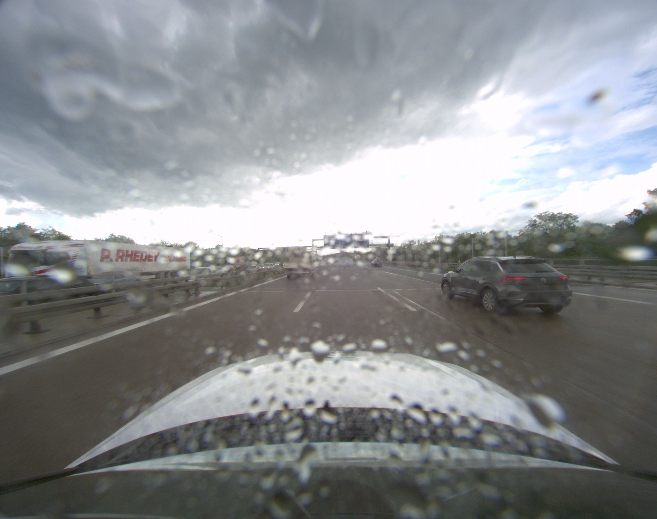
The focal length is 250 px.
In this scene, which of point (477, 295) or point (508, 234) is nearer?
point (477, 295)

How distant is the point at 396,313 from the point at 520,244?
7074 centimetres

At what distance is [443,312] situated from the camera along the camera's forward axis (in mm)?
6618

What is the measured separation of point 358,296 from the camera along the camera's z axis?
974 cm

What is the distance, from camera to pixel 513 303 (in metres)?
5.72

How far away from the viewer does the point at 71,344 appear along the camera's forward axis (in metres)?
4.56

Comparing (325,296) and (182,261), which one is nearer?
(325,296)

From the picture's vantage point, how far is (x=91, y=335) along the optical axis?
501 centimetres

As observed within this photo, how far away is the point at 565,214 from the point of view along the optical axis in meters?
54.2

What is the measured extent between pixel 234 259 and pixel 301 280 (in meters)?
48.8

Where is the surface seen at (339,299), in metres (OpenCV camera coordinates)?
(0.25, 1.51, 9.19)

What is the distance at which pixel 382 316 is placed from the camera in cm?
636

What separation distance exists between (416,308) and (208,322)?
563 cm

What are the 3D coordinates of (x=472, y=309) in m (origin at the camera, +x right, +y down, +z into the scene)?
(3.92, 1.43, 6.90)

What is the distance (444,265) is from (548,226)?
4030 centimetres

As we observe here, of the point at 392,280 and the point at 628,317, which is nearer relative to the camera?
the point at 628,317

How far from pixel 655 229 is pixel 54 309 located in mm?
62475

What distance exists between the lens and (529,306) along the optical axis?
5325 millimetres

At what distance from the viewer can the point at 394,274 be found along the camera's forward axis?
22913 millimetres

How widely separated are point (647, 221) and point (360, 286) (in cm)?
5262

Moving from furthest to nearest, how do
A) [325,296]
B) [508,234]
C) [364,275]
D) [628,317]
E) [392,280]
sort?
[508,234]
[364,275]
[392,280]
[325,296]
[628,317]

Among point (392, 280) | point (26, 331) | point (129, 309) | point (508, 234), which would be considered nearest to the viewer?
point (26, 331)

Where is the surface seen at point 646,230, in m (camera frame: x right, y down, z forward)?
(49.21, -4.27, 38.59)
